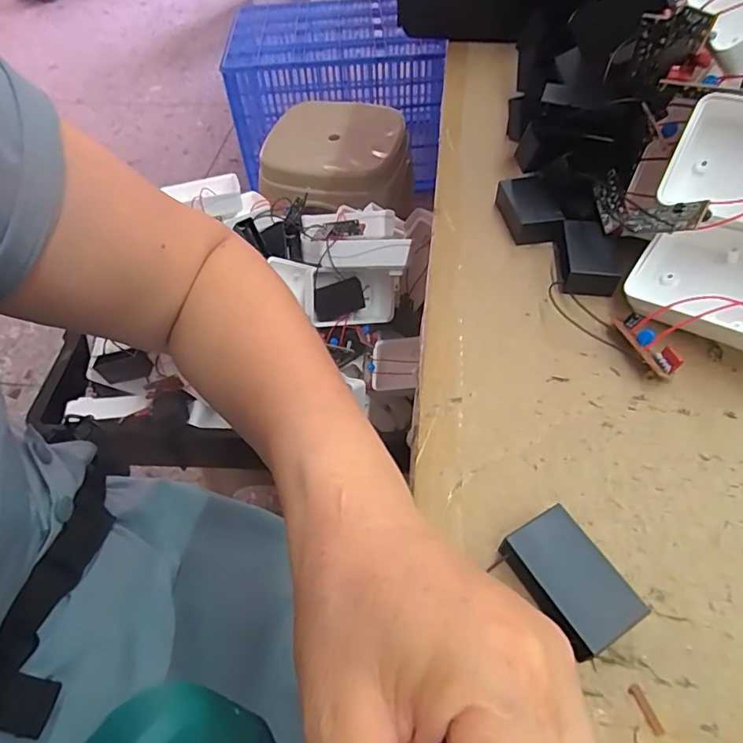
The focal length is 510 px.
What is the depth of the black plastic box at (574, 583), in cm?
19.7
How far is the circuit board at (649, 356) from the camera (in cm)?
26.6
